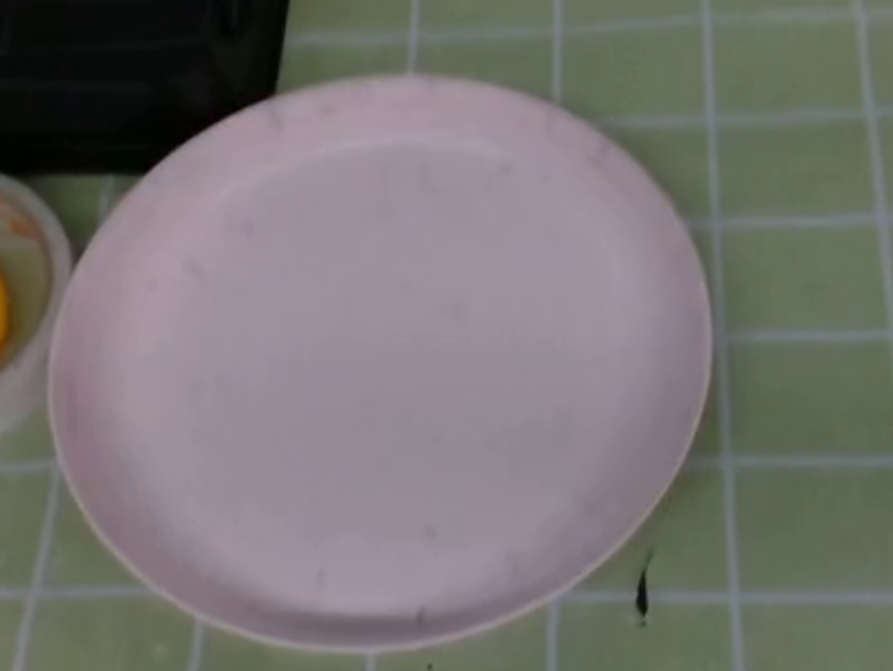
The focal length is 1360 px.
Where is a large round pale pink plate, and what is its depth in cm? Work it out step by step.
Pixel: (383, 347)
Endpoints: (52, 362), (709, 362)
Size in the image = 709 - 52 = 657 px
True size ≈ 19.1 cm
Distance = focal length × true size / size in the image = 1360 × 19.1 / 657 = 39.5 cm
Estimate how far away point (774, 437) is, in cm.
37.9
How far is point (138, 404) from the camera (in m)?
0.402
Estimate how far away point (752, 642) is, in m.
0.356
